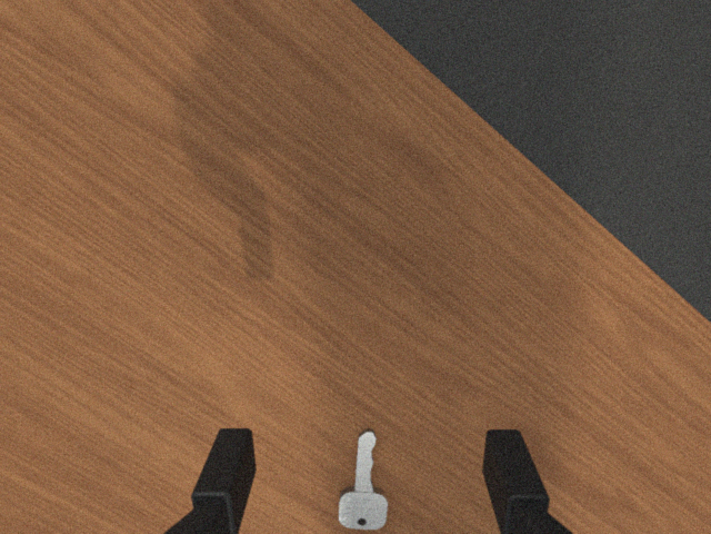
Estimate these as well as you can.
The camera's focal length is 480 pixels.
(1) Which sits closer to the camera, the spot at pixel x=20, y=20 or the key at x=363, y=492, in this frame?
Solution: Closer: the spot at pixel x=20, y=20
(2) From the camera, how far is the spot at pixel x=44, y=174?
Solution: Close to 159 millimetres.
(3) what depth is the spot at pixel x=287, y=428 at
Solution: Around 192 millimetres.
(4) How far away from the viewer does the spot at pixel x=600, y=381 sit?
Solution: 181 millimetres.
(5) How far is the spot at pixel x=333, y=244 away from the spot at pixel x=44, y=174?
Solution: 98 millimetres or so.
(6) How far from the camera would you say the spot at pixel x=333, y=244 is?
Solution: Its depth is about 165 millimetres.
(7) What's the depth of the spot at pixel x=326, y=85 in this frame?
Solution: 148 millimetres from the camera.
